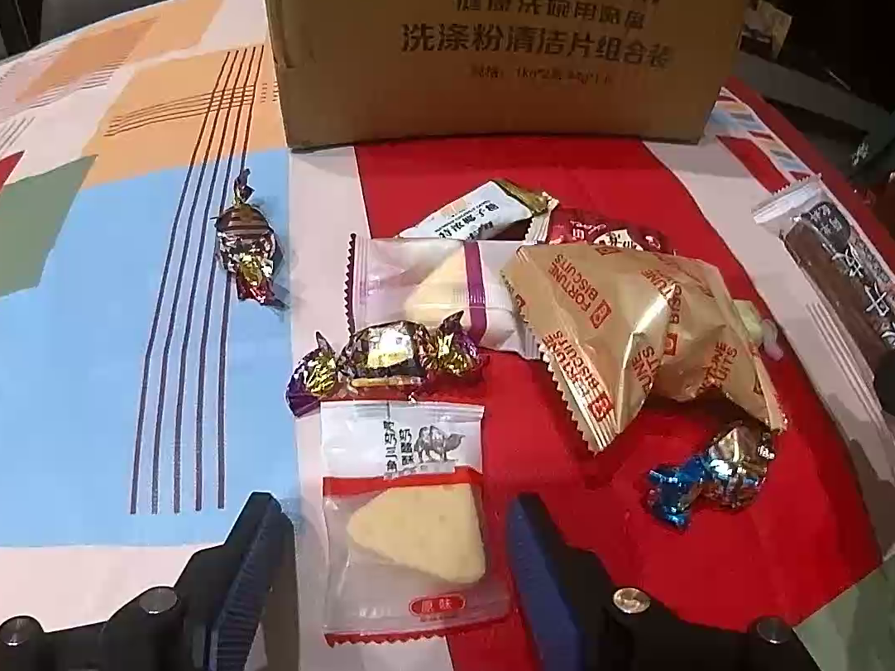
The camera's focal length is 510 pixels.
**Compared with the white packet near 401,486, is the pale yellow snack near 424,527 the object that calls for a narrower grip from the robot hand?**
yes

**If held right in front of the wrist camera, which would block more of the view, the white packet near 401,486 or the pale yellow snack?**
the white packet

